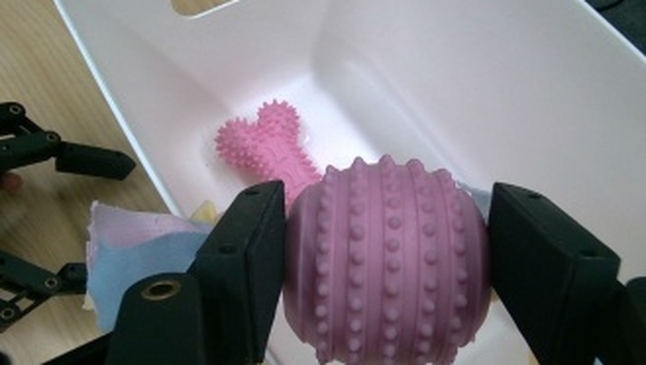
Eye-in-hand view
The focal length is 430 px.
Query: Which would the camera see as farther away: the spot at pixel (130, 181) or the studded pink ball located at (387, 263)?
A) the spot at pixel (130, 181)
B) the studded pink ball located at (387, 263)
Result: A
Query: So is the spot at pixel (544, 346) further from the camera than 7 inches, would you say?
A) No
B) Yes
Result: A
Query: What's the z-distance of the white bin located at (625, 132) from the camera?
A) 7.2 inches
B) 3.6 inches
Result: A
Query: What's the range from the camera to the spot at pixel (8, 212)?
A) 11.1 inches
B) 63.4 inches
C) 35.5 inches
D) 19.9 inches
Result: A
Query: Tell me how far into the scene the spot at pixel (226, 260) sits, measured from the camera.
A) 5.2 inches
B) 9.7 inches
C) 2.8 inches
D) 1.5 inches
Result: C
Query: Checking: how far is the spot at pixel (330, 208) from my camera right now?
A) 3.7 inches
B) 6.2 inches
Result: A
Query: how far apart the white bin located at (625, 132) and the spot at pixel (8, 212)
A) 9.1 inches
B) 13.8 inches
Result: B
